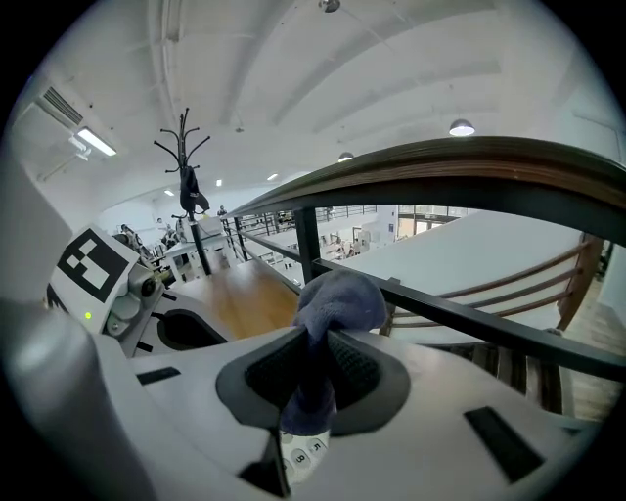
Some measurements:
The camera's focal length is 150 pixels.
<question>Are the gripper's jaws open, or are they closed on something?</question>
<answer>Closed on something</answer>
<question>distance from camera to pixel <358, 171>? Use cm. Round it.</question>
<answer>19</answer>
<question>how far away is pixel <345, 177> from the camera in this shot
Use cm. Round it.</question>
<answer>21</answer>
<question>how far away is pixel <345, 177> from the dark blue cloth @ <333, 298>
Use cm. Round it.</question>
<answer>19</answer>
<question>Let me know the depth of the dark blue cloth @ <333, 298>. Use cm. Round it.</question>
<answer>11</answer>
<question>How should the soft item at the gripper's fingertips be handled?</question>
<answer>Hold it firmly enough that it doesn't slip, and keep it from snagging on the railing.</answer>
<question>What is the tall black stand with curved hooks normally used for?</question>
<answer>Hanging coats and bags</answer>
